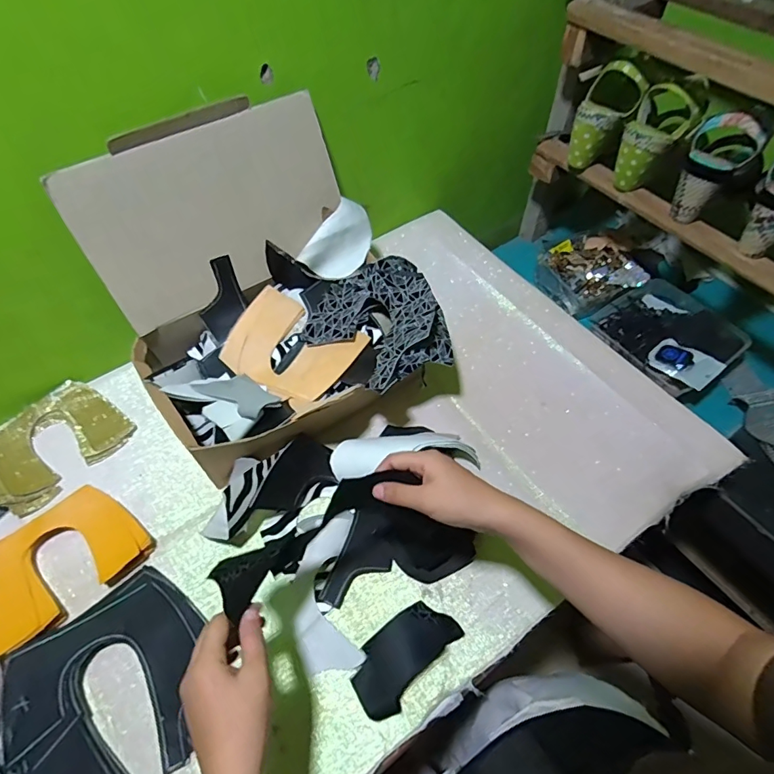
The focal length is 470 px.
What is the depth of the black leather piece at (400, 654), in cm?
48.7
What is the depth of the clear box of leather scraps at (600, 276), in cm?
90.8
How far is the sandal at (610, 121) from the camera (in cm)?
70.3
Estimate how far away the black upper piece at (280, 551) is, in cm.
41.0
